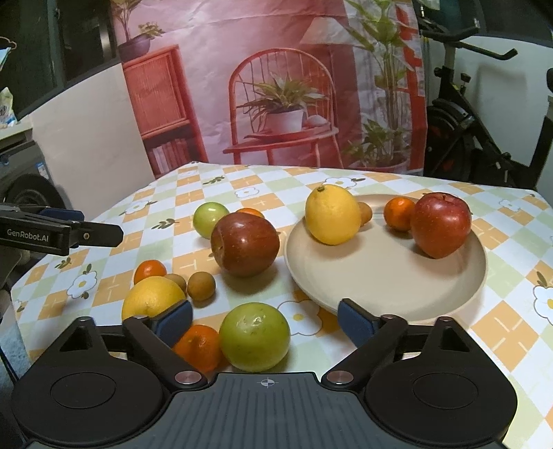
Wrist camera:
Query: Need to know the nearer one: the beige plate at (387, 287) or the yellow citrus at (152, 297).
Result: The yellow citrus
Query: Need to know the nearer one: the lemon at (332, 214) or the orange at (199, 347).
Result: The orange
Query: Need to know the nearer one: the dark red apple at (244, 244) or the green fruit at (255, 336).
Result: The green fruit
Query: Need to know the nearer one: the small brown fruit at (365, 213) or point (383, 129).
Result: The small brown fruit at (365, 213)
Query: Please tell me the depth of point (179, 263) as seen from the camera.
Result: ~29.3 centimeters
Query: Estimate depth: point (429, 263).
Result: ~20.8 centimeters
